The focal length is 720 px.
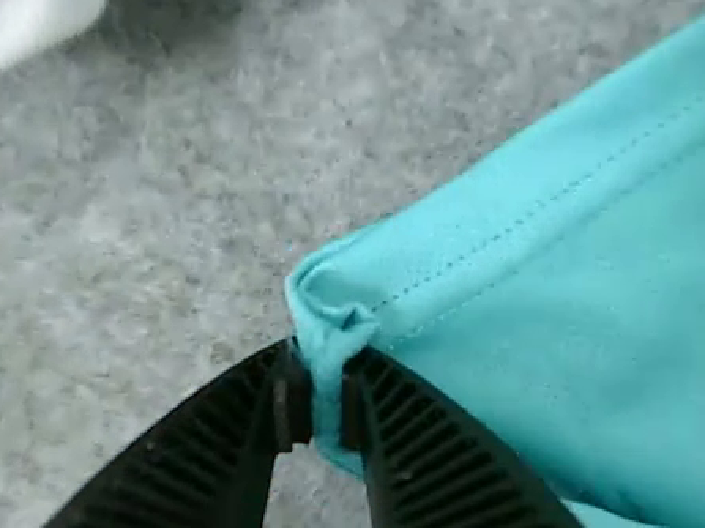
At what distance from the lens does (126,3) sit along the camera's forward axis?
0.384 ft

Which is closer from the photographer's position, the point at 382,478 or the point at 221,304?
the point at 382,478

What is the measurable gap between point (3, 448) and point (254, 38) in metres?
0.092

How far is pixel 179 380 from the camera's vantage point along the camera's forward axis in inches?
5.36

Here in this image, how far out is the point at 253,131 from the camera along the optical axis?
4.82 inches

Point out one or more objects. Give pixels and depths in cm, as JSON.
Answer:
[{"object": "teal shirt", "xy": [652, 281], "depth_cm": 12.5}]

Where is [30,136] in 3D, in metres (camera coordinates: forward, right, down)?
(0.124, -0.056, -0.022)

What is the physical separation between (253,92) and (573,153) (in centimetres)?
5.4

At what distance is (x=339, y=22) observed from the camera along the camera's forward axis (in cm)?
11.7

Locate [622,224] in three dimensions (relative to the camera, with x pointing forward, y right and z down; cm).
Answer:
(12.2, 4.6, -0.7)

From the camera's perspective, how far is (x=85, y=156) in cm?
12.4

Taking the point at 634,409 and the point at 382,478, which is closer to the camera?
the point at 382,478

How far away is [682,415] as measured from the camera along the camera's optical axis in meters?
0.132

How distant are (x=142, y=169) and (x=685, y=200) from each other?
0.093m

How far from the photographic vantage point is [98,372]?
136 millimetres

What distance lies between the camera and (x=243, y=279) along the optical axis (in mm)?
130

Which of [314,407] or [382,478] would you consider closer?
[382,478]
